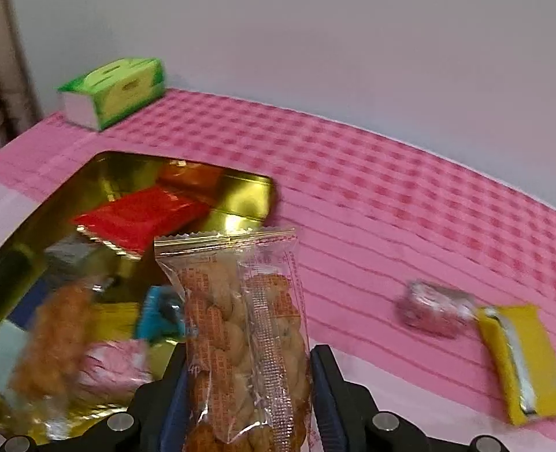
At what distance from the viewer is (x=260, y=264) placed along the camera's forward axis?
12.4 centimetres

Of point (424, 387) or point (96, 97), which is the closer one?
point (424, 387)

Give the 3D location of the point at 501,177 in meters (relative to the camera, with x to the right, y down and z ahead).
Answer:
(0.274, -0.065, 0.372)

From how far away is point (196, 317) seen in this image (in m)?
0.11

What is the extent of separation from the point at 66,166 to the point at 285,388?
0.38 metres

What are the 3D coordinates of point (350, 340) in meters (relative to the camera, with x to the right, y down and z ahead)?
(0.047, 0.072, 0.218)

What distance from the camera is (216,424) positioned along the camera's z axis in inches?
3.54

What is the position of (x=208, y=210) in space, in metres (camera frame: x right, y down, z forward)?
(-0.058, -0.013, 0.296)

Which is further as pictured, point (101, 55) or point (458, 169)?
point (101, 55)

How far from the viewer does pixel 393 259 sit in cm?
27.0

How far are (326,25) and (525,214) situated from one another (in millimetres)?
310

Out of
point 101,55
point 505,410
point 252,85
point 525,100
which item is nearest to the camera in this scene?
point 505,410

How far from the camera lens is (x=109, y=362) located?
156mm

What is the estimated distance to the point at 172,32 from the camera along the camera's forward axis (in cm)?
46.0

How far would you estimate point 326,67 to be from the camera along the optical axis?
0.40 m

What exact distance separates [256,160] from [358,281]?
173mm

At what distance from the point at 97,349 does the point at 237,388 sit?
4.03 inches

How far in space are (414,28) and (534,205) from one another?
0.792ft

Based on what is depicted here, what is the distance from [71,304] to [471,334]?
260mm

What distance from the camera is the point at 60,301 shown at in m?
0.17

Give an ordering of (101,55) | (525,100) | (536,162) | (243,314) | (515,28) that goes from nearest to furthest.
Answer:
(243,314) < (515,28) < (525,100) < (536,162) < (101,55)

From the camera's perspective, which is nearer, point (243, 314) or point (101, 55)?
point (243, 314)

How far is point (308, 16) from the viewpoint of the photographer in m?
0.37
